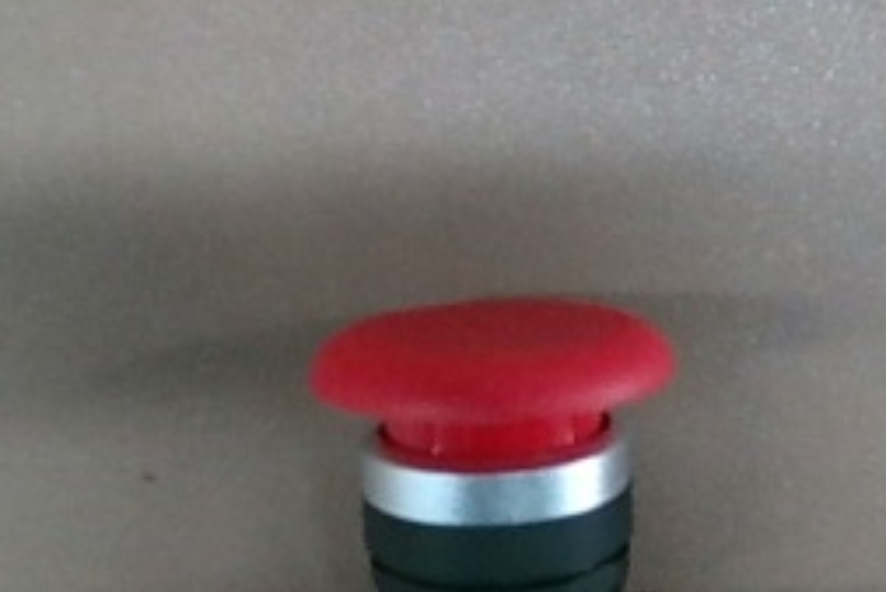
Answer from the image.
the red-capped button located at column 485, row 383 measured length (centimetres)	4
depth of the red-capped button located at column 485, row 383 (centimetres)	13
